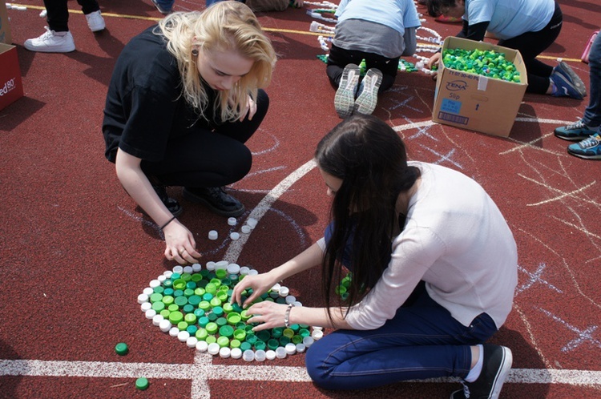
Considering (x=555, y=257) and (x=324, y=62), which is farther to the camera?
(x=324, y=62)

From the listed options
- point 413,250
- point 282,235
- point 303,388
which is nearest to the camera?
point 413,250

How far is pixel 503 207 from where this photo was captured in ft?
12.4

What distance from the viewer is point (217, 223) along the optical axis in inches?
129

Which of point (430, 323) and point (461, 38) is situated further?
point (461, 38)

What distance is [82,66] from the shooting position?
505cm

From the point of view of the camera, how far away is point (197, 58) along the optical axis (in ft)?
8.16

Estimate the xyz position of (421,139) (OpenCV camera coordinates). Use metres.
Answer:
(1.09, -0.54, 4.57)

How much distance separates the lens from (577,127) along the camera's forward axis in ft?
15.7

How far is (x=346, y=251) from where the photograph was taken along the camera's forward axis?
8.00 feet

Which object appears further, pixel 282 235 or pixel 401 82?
pixel 401 82

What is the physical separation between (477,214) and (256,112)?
5.92 feet

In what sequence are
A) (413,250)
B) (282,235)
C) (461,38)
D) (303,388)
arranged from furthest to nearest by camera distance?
(461,38)
(282,235)
(303,388)
(413,250)

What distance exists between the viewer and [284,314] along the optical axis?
238 cm

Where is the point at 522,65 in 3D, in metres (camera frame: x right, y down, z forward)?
(2.15, -1.30, 4.92)

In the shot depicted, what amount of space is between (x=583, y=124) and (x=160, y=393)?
14.4ft

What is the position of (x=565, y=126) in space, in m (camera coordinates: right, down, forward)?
(2.59, -0.72, 4.97)

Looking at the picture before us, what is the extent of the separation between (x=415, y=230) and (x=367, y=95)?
2.96m

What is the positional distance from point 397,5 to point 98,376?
14.2 feet

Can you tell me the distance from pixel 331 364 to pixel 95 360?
1065 mm

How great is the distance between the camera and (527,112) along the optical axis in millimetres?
5316

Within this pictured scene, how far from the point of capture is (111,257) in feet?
9.46

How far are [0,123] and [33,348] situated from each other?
2362 millimetres
